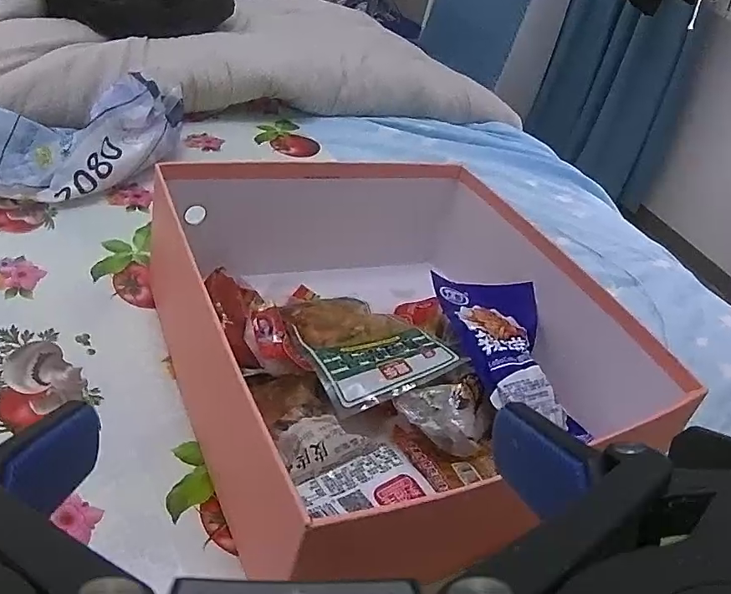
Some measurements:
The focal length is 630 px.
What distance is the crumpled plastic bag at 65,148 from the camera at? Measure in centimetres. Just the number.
60.3

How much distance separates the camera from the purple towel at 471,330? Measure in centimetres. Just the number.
no purple towel in view

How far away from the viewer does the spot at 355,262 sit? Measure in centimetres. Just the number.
62.1

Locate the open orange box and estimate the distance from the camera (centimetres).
214,340, 33.5 cm

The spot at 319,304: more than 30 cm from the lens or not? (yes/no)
yes

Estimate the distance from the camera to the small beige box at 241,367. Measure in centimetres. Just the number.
small beige box not visible

